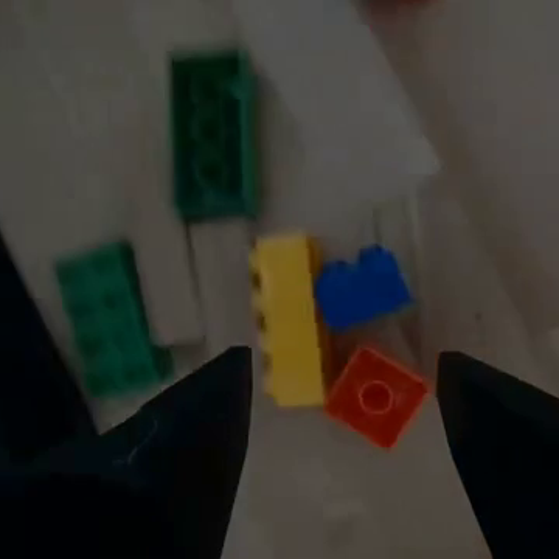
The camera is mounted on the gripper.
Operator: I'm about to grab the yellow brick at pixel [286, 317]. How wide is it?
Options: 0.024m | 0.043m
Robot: 0.024m
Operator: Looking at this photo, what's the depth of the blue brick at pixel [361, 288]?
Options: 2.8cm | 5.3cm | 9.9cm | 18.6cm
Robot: 18.6cm
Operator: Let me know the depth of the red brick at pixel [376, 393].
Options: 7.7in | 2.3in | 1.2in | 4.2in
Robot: 7.7in
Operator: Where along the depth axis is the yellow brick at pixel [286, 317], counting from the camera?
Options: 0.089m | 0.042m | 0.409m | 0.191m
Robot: 0.191m
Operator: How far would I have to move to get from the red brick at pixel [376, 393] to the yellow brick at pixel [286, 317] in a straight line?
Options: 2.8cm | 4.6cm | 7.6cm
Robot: 4.6cm
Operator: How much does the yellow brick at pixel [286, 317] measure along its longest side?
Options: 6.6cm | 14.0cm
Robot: 6.6cm
